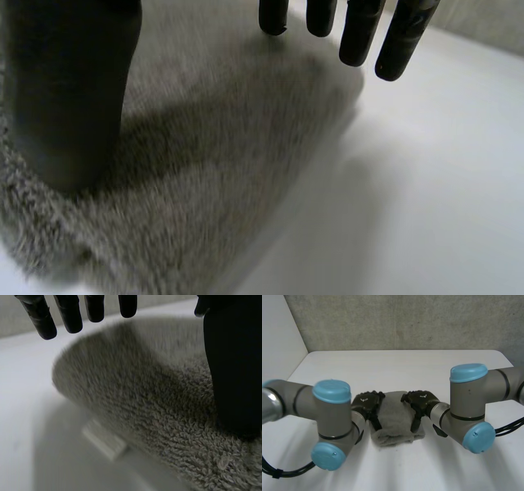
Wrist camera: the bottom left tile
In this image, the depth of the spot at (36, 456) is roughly 0.28 metres.
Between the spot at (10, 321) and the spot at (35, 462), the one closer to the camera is the spot at (35, 462).
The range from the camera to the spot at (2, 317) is 0.56 metres.
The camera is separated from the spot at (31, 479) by 0.26 metres.
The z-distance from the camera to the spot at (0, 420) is 0.33 metres.
